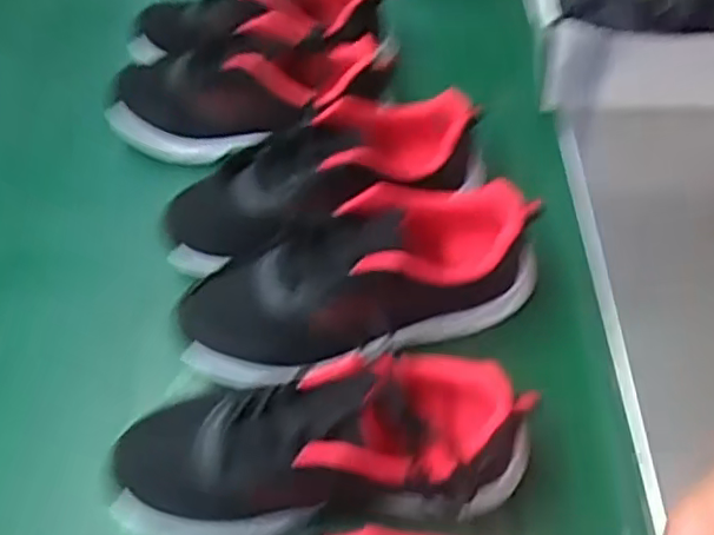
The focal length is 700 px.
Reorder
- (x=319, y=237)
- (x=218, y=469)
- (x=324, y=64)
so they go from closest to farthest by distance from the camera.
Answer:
(x=218, y=469)
(x=319, y=237)
(x=324, y=64)

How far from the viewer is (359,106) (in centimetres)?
54.0

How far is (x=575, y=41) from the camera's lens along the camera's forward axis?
54.4cm

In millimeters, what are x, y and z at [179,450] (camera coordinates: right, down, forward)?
(-111, 114, 435)

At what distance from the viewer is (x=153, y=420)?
0.462 metres

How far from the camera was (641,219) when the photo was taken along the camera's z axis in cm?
66.8

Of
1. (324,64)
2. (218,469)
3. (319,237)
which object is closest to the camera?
(218,469)

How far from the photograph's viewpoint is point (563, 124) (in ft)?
2.038

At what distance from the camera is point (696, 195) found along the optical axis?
64.3cm

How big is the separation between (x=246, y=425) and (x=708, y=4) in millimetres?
470

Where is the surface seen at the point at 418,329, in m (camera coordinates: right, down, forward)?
(0.044, 0.044, 0.496)

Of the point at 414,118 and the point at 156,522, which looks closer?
the point at 156,522

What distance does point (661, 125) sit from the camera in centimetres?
60.9

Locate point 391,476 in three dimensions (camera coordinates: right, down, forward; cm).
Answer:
(1.9, 11.3, 37.7)

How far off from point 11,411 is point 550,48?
492mm

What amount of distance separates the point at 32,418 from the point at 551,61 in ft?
1.582

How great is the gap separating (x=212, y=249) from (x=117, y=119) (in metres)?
0.199

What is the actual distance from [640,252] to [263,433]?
0.448m

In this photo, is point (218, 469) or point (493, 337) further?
point (493, 337)

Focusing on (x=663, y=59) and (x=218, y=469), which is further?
(x=663, y=59)

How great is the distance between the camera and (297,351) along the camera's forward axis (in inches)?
18.84

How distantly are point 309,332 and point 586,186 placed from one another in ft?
1.083

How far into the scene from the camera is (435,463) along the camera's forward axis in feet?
1.296
